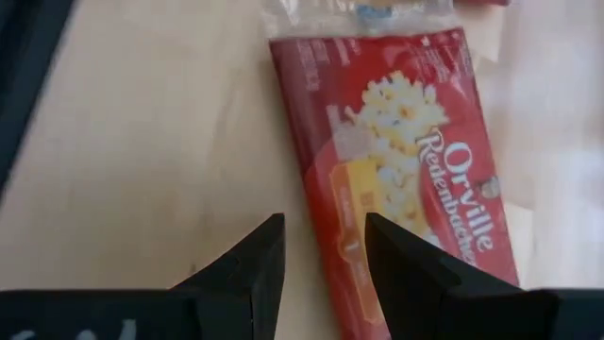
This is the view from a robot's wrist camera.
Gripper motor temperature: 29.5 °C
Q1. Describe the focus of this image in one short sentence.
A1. The image is somewhat soft and blurry, though large lettering is still readable.

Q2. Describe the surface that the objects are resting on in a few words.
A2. A pale beige, flat surface

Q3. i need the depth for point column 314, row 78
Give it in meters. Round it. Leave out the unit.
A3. 0.11

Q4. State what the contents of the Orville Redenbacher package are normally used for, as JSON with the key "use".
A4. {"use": "eating as a popcorn snack"}

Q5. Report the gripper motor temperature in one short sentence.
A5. The gripper motor temperature is 29.5 °C.

